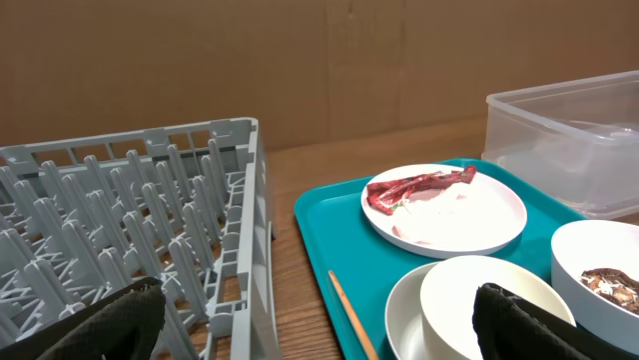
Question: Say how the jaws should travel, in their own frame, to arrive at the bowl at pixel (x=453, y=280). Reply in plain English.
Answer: The hand-frame displacement from the fingertips to the bowl at pixel (x=453, y=280) is 8.3 cm to the right, 7.0 cm down and 8.2 cm forward.

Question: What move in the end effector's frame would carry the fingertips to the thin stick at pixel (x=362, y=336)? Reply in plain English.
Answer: Shift 3.5 cm to the right, 15.5 cm down and 10.9 cm forward.

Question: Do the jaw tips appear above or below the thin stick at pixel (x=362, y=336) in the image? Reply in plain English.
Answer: In the image, the jaw tips are above the thin stick at pixel (x=362, y=336).

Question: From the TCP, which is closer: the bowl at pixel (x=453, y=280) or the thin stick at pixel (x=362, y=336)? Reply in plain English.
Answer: the bowl

